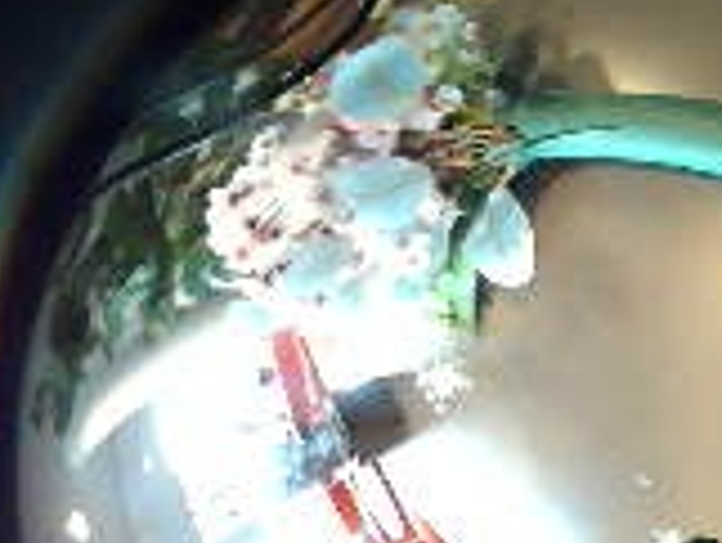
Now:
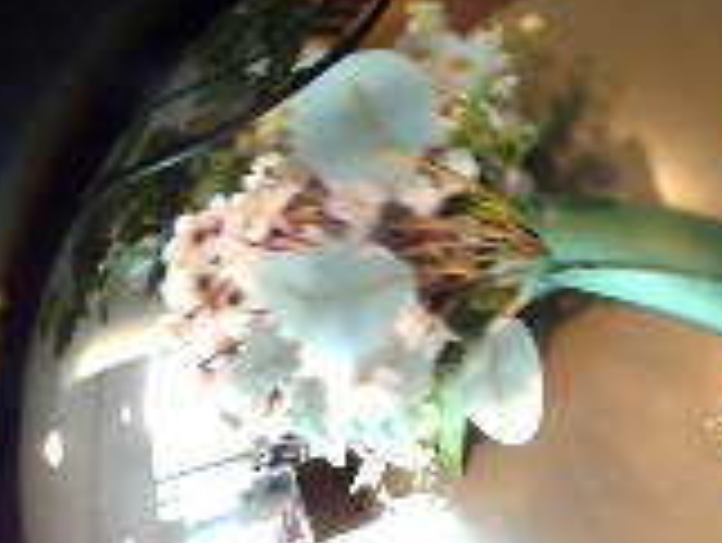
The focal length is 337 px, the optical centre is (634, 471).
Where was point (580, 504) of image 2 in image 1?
[579, 328]
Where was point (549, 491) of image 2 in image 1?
[553, 327]
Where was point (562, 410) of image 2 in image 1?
[552, 257]
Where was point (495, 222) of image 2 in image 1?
[481, 125]
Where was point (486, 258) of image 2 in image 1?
[480, 150]
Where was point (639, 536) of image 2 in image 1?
[627, 336]
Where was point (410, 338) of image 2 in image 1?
[431, 219]
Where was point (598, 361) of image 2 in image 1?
[575, 210]
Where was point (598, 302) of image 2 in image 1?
[566, 166]
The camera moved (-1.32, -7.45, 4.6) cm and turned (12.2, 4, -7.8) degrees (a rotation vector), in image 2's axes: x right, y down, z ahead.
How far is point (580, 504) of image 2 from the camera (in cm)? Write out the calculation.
In image 1: (579, 328)
Lens distortion: too large to triangulate
Depth ≈ 18.9 cm
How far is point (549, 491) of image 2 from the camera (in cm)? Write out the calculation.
In image 1: (553, 327)
Lens distortion: too large to triangulate
Depth ≈ 19.9 cm
